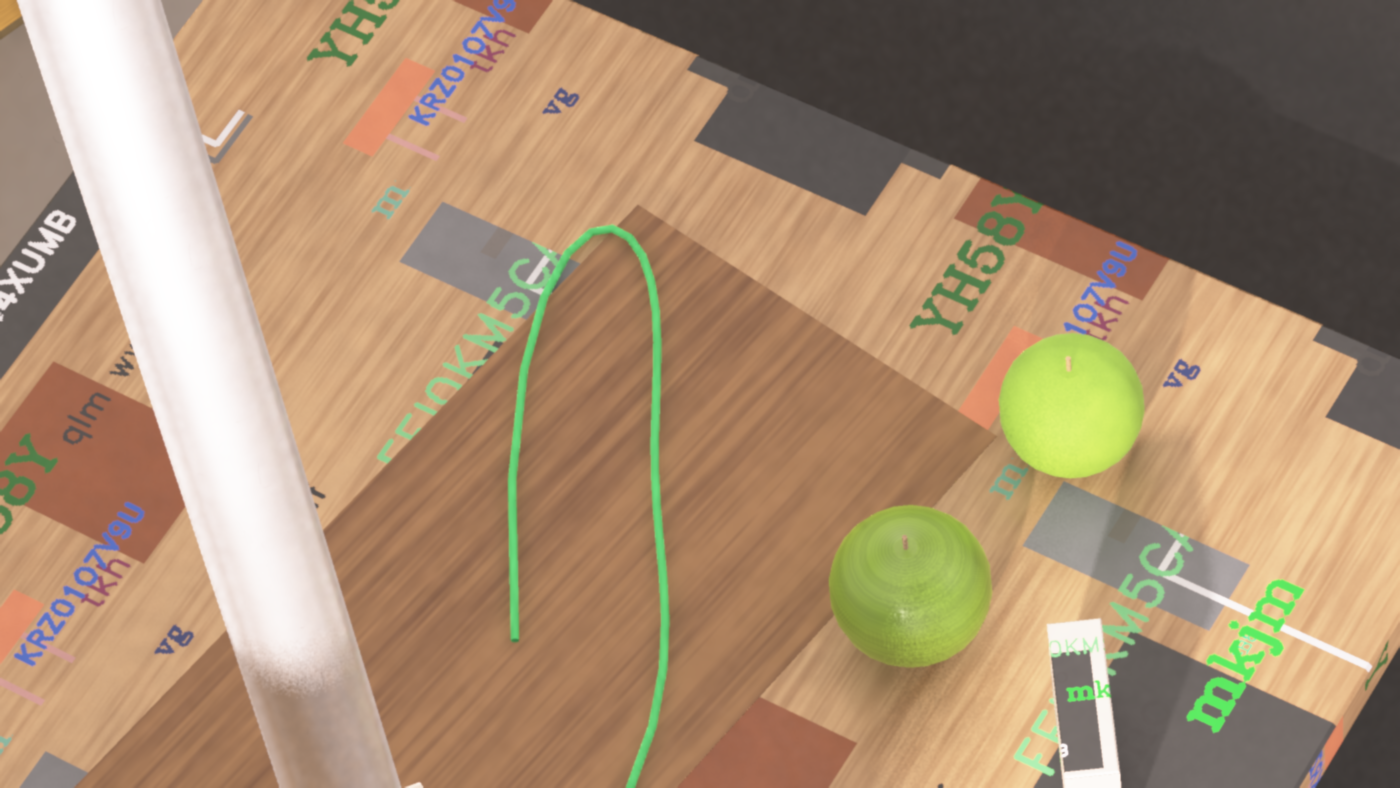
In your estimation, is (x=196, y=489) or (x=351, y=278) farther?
(x=351, y=278)

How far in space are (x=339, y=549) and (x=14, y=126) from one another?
4.567 ft

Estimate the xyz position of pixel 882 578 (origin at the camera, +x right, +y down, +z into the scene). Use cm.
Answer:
(8.8, 8.9, 273.6)

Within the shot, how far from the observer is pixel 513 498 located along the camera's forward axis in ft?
9.377

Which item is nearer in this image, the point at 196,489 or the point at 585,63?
the point at 196,489

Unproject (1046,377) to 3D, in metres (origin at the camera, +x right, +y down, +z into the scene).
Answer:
(0.172, -0.008, 2.794)

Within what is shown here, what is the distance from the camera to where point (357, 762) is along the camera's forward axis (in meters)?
2.542

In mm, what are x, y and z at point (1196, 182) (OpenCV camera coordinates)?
(275, -117, 3126)

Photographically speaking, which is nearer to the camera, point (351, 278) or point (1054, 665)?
point (1054, 665)

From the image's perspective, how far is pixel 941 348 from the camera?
2888 mm

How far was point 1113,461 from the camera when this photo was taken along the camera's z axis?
2.811 meters

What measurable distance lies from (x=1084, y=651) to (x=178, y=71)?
664mm

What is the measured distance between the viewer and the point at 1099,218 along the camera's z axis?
3214mm

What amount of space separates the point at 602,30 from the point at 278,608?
0.652 metres

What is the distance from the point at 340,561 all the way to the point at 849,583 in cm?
27.6

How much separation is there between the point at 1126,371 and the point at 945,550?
142mm

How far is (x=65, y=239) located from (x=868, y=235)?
0.425 m

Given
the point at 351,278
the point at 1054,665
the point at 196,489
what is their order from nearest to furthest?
the point at 196,489
the point at 1054,665
the point at 351,278

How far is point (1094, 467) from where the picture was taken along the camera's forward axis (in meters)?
2.806

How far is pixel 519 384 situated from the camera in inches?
113.98

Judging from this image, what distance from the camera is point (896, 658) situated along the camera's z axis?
2753mm

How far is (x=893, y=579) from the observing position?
2.734 metres

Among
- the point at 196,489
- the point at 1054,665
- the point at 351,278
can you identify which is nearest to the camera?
the point at 196,489
